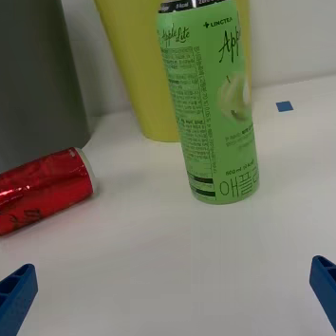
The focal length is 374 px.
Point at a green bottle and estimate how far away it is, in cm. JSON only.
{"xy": [210, 92], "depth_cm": 27.6}
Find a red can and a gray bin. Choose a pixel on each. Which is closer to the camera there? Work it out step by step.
Red can: pixel (34, 192), depth ≈ 34.3 cm
Gray bin: pixel (13, 63), depth ≈ 41.6 cm
Comparison: 34.3 < 41.6
Closer: red can
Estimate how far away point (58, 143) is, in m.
0.480
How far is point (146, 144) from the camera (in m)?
0.479
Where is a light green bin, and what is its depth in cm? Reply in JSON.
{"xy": [128, 1], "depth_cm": 38.7}
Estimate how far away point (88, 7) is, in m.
0.553
